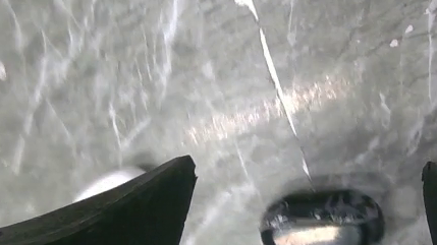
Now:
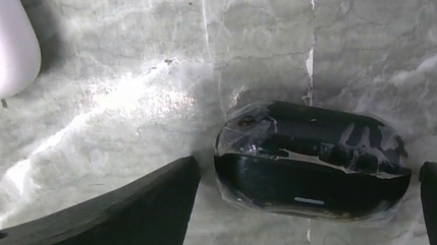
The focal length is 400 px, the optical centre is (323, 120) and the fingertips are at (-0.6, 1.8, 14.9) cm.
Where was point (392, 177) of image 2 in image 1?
[365, 221]
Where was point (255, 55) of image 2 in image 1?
[273, 172]
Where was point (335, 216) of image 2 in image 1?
out of view
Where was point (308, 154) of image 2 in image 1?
[308, 218]
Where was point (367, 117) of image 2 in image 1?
[347, 189]
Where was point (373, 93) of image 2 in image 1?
[348, 172]
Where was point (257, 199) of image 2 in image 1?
out of view
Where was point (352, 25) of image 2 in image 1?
[320, 138]
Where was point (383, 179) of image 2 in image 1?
[358, 223]
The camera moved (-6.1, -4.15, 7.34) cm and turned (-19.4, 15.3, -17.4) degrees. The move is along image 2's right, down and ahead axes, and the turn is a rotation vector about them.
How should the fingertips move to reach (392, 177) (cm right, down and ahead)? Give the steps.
Match in image 1: (365, 221)
Lens distortion: small
With the camera's turn undone = (365, 221) rotated by (19.4, -15.3, 17.4) degrees = (247, 77)
Parallax in x = 247 - 392 = -145 px
Pixels from centre = 247 - 323 = -76 px
Depth = (focal length * move right - pixels from centre * move ahead) / parallax = (400 * (-6.1) - (-76) * 7.34) / (-145) = (-2440 - (-557.84)) / (-145) = -1882.16 / (-145) = 13.0 cm
Right of the camera = (x - centre x) * depth / focal length = (392 - 323) * 13.0 / 400 = 2.2 cm
Down from the camera = (y - centre y) * depth / focal length = (177 - 120) * 13.0 / 400 = 1.9 cm
Offset = (right, down, depth) - fingertips = (2.2, 1.9, 13.0) - (-0.6, 1.8, 14.9) = (2.8, 0.1, -1.9) cm
Would closing now pinch that exact spot? maybe
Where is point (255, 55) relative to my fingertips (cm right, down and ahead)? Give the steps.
Match in image 1: (273, 172)
Lens distortion: small
With the camera's turn undone = (273, 172) rotated by (19.4, -15.3, 17.4) degrees = (163, -2)
Parallax in x = 163 - 255 = -92 px
Pixels from centre = 163 - 323 = -160 px
Depth = (focal length * move right - pixels from centre * move ahead) / parallax = (400 * (-6.1) - (-160) * 7.34) / (-92) = (-2440 - (-1174.4)) / (-92) = -1265.6 / (-92) = 13.8 cm
Right of the camera = (x - centre x) * depth / focal length = (255 - 323) * 13.8 / 400 = -2.3 cm
Down from the camera = (y - centre y) * depth / focal length = (55 - 120) * 13.8 / 400 = -2.2 cm
Offset = (right, down, depth) - fingertips = (-2.3, -2.2, 13.8) - (-0.6, 1.8, 14.9) = (-1.7, -4.0, -1.1) cm
Would closing now pinch that exact spot? no
